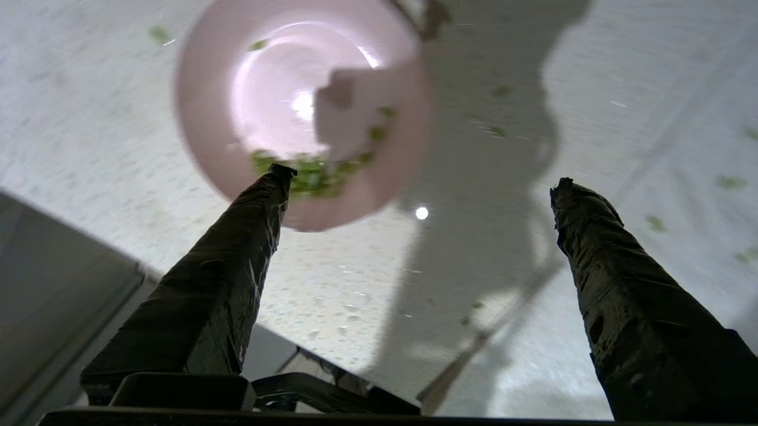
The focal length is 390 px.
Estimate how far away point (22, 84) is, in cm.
19.7
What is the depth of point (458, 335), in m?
0.307
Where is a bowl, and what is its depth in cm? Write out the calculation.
Location: (301, 74)
Opposite edges: (177, 115), (431, 115)
Size in pixels = 431 − 177 = 254 px
True size ≈ 13.6 cm
Depth = focal length × true size / size in pixels = 390 × 13.6 / 254 = 20.9 cm
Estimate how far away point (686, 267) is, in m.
0.296
